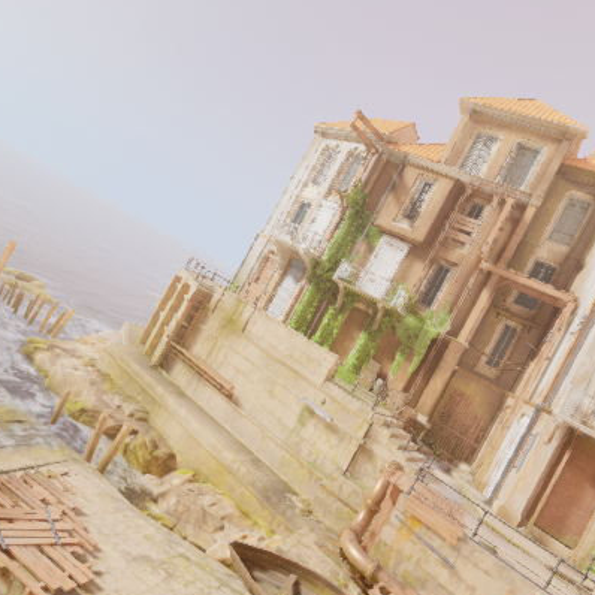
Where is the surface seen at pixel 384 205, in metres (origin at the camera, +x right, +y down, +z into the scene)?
(4.92, -5.42, 28.10)

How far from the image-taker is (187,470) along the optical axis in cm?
2116

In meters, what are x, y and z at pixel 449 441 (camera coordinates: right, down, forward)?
(7.56, 7.23, 26.25)

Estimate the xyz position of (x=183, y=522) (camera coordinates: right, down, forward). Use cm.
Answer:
(-438, 837, 1833)

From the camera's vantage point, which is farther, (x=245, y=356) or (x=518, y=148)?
(x=518, y=148)

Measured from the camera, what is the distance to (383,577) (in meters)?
15.2

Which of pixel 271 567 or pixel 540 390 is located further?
pixel 540 390

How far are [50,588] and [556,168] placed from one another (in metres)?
27.1

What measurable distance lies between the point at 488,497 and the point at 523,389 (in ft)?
16.3

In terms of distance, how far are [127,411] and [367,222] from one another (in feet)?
54.7

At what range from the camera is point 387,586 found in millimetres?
14842

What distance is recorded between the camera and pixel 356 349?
26875mm

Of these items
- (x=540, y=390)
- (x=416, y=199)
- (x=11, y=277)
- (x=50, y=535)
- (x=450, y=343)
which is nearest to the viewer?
(x=50, y=535)

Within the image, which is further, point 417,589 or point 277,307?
point 277,307

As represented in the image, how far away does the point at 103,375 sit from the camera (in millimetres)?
24526

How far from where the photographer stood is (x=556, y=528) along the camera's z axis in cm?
1972

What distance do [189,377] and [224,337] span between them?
286 cm

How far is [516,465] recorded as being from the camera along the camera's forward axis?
2071 centimetres

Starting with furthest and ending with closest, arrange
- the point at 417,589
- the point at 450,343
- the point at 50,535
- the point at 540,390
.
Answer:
the point at 450,343 → the point at 540,390 → the point at 417,589 → the point at 50,535

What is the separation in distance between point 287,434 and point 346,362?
261 inches

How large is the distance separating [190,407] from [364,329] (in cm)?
1026

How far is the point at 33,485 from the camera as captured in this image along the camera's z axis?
50.2 feet

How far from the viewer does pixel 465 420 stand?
26.2 meters
